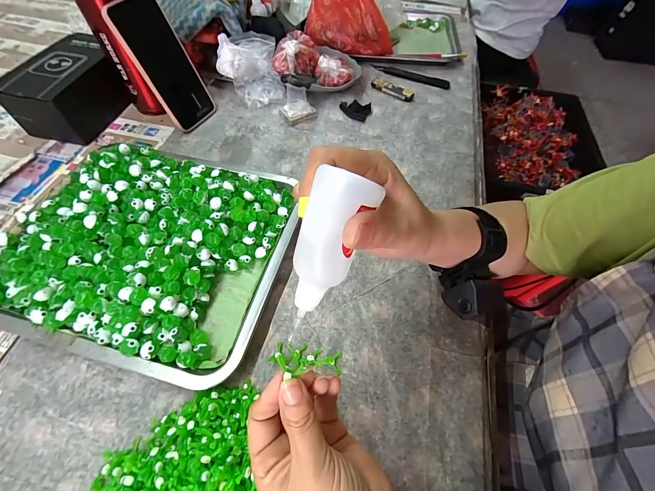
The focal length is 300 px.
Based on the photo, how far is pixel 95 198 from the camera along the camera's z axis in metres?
0.335

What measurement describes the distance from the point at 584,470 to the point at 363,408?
160 mm

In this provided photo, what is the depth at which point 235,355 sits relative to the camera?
0.905 feet

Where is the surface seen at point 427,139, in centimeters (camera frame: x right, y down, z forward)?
(15.4, -16.3, 46.1)

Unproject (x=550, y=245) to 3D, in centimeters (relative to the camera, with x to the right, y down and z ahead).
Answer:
(20.4, 0.0, 27.5)

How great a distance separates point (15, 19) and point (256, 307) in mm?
888

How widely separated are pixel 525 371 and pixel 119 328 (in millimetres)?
430

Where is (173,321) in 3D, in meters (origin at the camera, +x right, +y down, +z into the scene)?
(-0.145, 0.071, 0.281)

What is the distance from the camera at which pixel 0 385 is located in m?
0.275

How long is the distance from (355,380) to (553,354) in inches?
6.95

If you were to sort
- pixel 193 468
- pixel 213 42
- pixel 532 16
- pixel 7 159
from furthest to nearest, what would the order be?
pixel 532 16, pixel 213 42, pixel 7 159, pixel 193 468

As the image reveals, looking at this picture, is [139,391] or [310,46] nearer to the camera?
[139,391]

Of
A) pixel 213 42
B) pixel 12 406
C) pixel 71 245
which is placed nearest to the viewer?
pixel 12 406

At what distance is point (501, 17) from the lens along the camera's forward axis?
34.96 inches

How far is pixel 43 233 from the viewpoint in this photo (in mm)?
316

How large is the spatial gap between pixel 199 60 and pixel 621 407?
67.4 centimetres

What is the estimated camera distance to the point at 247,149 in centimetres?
45.1

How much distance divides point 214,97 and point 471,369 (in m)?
0.558

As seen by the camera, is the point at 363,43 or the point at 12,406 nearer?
the point at 12,406

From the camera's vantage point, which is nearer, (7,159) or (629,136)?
(7,159)

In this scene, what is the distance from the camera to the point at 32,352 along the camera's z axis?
0.290m

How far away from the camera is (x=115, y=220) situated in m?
0.332

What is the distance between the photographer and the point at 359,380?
28.0cm
